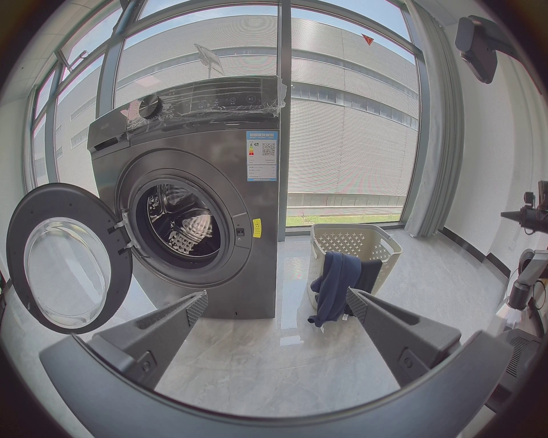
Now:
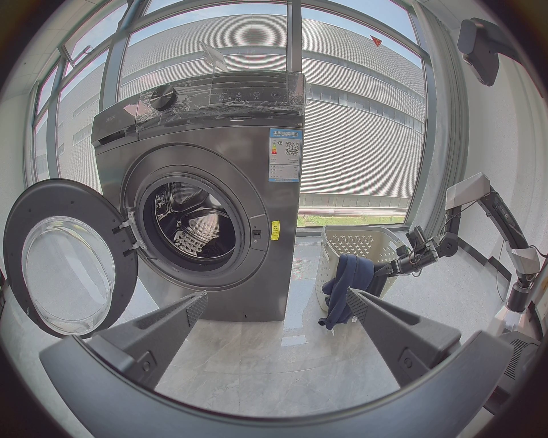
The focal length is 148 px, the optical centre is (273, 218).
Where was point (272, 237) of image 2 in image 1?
[255, 235]
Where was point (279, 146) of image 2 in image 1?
[256, 148]
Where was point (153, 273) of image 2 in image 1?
[148, 272]
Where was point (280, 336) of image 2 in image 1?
[272, 335]
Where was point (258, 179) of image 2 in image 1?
[238, 179]
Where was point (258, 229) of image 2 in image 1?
[241, 227]
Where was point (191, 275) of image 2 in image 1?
[182, 273]
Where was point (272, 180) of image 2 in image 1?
[251, 180]
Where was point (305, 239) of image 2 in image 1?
[300, 238]
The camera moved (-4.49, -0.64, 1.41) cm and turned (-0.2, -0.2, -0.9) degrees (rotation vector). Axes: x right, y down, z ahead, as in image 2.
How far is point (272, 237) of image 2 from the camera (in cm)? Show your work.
Same point in image 1: (255, 235)
Lens distortion: small
Without the rotation = (255, 235) rotated by (0.2, 0.2, 0.9) degrees = (255, 234)
Parallax in x = 255 - 272 = -17 px
Pixels from centre = 255 - 273 = -18 px
Depth = (focal length * move right - pixels from centre * move ahead) / parallax = (148 * (-4.49) - (-18) * 1.41) / (-17) = (-664.52 - (-25.38)) / (-17) = -639.14 / (-17) = 37.6 cm
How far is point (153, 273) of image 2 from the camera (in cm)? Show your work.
Same point in image 1: (148, 272)
Lens distortion: too large to triangulate
Depth by eye: about 42.0 cm
